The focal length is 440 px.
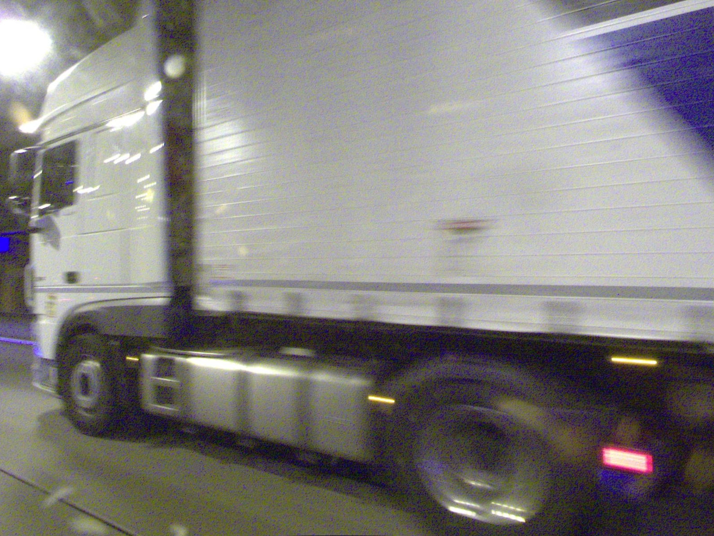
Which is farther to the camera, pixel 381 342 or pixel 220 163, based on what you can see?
pixel 381 342

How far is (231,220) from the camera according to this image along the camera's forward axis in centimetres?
381

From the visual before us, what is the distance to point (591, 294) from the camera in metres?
1.97

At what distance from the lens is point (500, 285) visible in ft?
7.24

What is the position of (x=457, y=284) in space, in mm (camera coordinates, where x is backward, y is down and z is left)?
(-2303, 85, -519)

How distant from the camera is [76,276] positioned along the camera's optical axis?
14.4ft

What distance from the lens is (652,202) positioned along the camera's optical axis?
1.98 m

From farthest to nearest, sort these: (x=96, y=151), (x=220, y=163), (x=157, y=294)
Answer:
(x=96, y=151) → (x=157, y=294) → (x=220, y=163)

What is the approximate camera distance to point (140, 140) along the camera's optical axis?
3860mm

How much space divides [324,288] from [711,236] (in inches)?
74.6

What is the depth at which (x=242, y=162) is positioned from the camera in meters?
3.98

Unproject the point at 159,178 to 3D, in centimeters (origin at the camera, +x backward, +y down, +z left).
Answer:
(-369, -73, 169)

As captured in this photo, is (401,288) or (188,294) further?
(188,294)

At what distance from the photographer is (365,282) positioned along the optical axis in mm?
2550

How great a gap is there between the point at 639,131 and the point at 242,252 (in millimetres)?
3029

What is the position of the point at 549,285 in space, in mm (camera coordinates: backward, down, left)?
(-2121, 82, -909)

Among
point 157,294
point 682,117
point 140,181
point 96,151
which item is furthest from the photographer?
point 96,151

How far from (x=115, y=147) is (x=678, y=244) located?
16.2 feet

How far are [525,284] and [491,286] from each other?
0.18 m

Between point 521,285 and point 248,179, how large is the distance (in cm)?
276

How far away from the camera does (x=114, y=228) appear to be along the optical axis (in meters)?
4.02

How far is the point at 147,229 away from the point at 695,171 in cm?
374

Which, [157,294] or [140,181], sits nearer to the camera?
[157,294]
